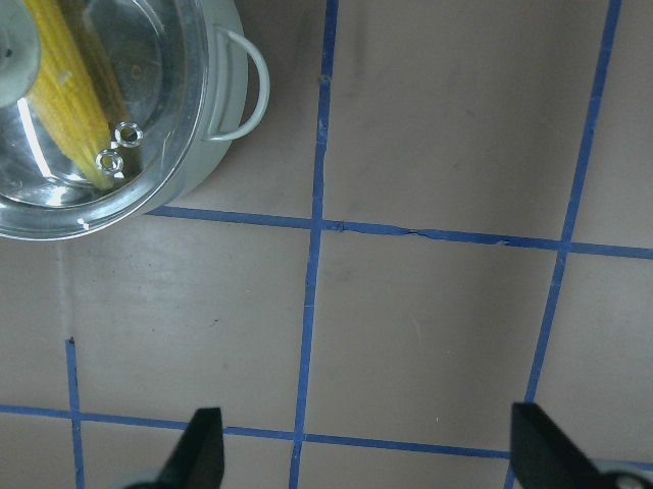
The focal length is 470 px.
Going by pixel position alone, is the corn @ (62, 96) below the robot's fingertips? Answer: No.
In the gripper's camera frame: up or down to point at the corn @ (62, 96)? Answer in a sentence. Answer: To be aimed dead at the corn @ (62, 96), I should move in my camera view up.
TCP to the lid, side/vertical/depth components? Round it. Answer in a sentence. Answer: The gripper-frame move from the fingertips to the lid is 0.19 m to the left, 0.17 m up and 0.24 m forward.
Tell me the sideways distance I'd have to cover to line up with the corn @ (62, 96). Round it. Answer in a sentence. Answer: The lateral shift required before the jaws line up with the corn @ (62, 96) is 0.20 m to the left.
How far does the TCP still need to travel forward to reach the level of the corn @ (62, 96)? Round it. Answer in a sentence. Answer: In the gripper's forward direction, the gap from the tips to the corn @ (62, 96) measures 0.20 m.
